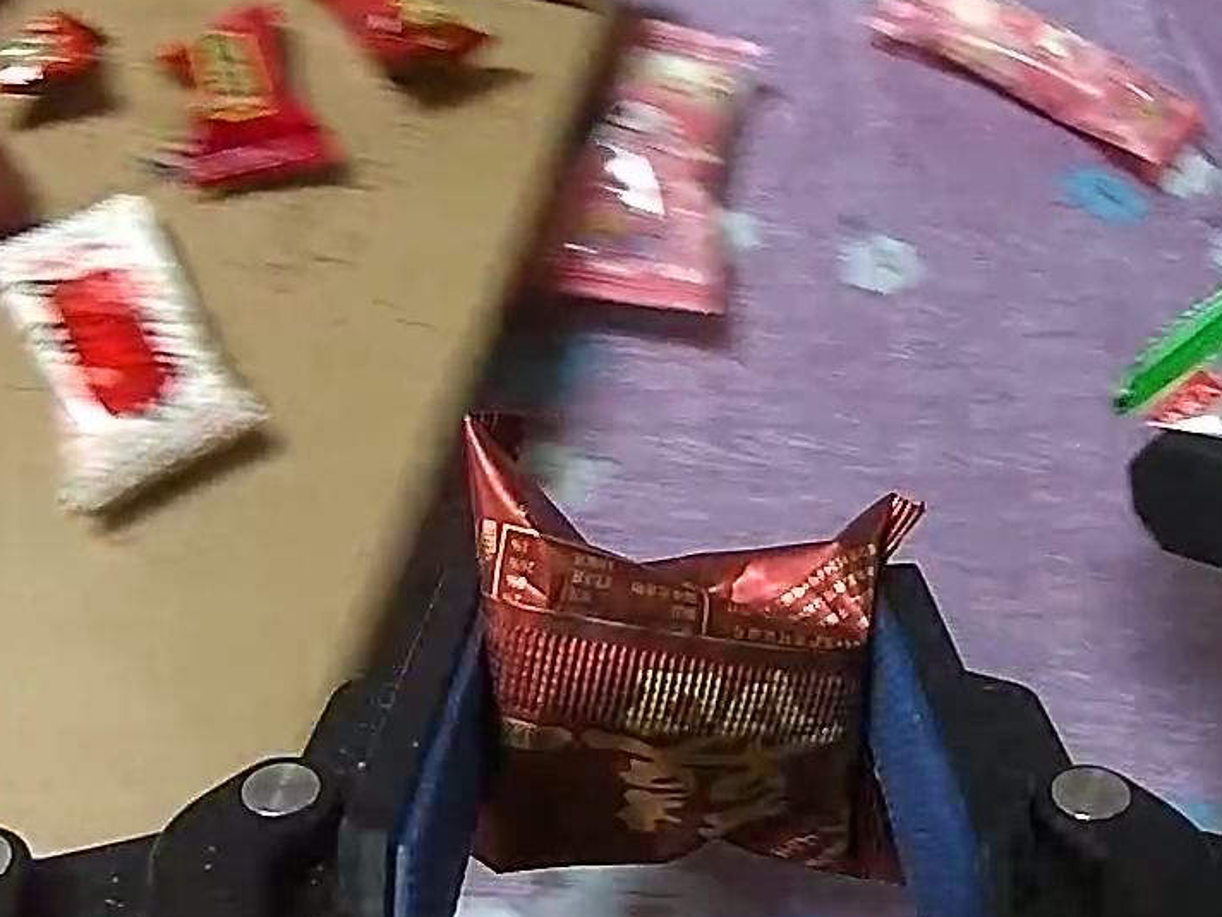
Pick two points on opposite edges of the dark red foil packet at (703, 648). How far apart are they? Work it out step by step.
Real span ≈ 3.9 cm
Edge pixels: (486, 645), (867, 651)
Span in pixels = √((867 - 486)² + (651 - 645)²) = 381 px
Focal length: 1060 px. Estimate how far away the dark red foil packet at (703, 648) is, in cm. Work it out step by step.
Depth = focal length · real span / span in pixels = 1060 · 3.9 / 381 = 10.9 cm
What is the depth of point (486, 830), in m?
0.101
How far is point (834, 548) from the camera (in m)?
0.113
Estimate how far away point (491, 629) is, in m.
0.100
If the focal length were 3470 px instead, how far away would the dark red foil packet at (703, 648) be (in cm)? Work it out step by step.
Depth = focal length · real span / span in pixels = 3470 · 3.9 / 381 = 35.5 cm
